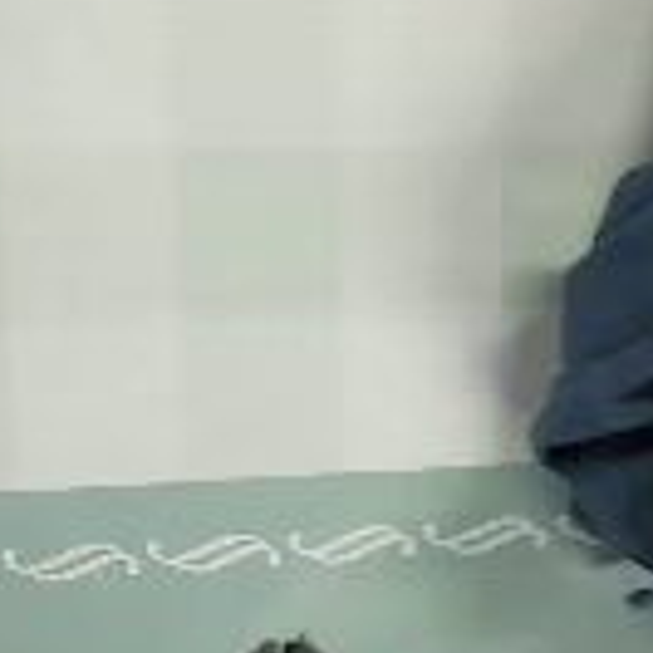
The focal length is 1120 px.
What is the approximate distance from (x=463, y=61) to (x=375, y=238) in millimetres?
49

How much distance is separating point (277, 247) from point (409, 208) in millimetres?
36

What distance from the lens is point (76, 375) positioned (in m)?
0.283

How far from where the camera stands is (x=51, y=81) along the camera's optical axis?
0.902 feet

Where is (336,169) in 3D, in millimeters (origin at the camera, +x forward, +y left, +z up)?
(291, -2, 39)

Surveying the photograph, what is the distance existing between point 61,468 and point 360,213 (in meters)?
0.101

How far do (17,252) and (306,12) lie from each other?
0.302ft

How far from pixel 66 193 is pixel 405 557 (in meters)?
0.131

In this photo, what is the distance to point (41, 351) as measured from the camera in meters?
0.281

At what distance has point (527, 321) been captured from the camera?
305 mm

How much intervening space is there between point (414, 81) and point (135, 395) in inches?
4.17

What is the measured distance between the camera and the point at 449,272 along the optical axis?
29.9 centimetres

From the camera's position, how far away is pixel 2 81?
27.3 cm

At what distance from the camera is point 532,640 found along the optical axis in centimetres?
31.3

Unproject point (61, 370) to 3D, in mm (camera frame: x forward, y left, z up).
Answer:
(283, 67, -11)

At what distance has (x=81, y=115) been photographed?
0.910 ft

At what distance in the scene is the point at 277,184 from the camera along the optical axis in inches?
11.35

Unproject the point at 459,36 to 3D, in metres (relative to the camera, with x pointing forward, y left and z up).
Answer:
(0.293, -0.033, 0.072)
